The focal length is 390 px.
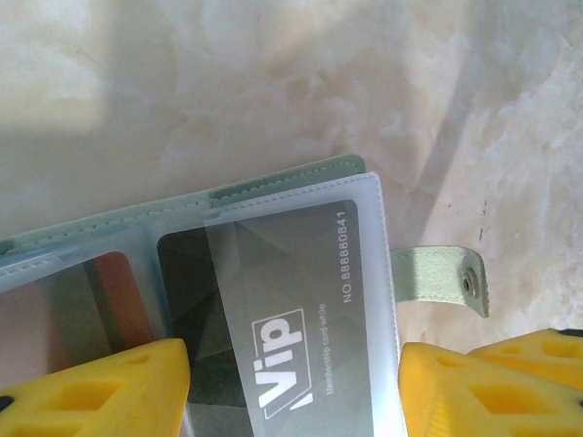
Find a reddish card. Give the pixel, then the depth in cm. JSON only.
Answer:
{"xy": [120, 296], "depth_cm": 8.7}

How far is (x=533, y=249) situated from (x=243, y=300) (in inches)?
8.22

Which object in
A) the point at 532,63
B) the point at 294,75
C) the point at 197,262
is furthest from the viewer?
the point at 532,63

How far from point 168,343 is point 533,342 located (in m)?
0.110

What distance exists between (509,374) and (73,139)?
103 mm

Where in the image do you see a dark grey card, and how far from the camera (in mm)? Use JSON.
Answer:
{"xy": [276, 306], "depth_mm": 101}

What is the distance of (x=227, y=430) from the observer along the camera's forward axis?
10.2 centimetres

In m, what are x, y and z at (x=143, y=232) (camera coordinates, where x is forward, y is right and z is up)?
(0.088, -0.034, -0.003)

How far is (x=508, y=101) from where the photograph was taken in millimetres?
199

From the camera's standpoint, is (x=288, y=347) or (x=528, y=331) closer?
(x=288, y=347)

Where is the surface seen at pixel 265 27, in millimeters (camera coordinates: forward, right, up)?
(111, -8, 55)

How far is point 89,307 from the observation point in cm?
8.5

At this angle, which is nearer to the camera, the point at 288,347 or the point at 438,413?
the point at 438,413

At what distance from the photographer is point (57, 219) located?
3.34 inches

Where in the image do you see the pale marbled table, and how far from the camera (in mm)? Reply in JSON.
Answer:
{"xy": [228, 79], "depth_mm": 106}

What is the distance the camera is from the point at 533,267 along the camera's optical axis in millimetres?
234

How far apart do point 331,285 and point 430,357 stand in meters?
0.034

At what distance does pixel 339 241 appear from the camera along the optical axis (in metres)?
0.107

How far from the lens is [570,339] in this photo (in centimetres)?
12.0

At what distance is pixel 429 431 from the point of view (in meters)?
0.075
